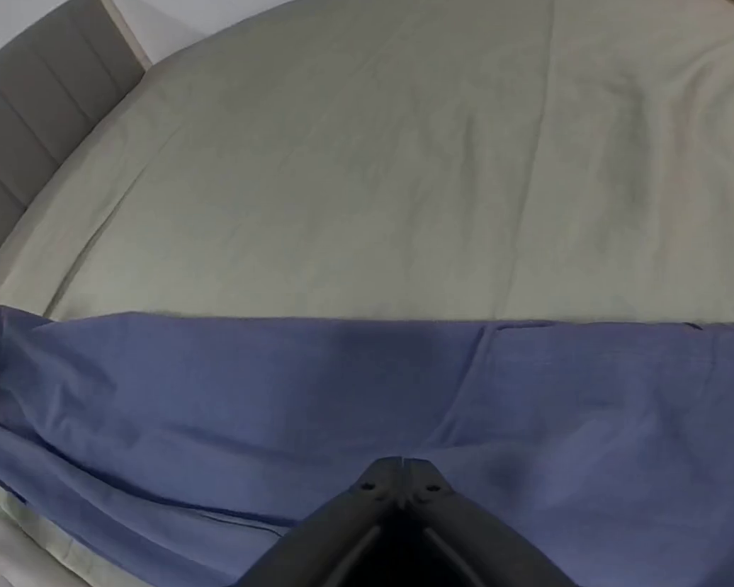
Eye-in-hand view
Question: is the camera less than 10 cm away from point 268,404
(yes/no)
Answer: no

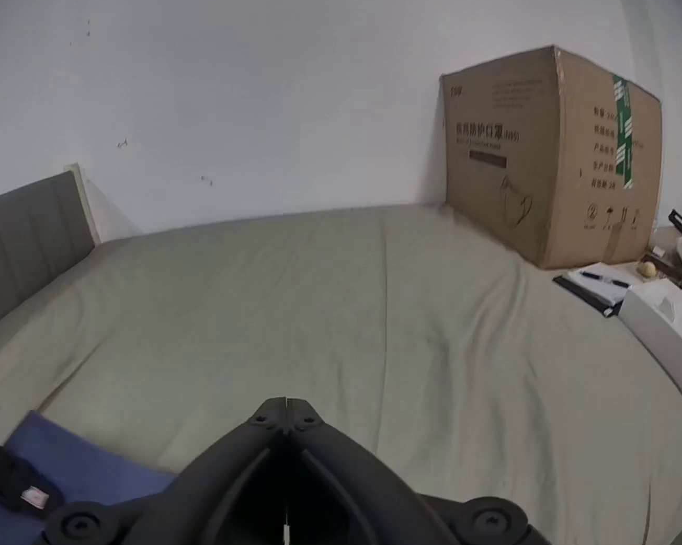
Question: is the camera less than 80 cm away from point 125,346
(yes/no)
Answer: yes

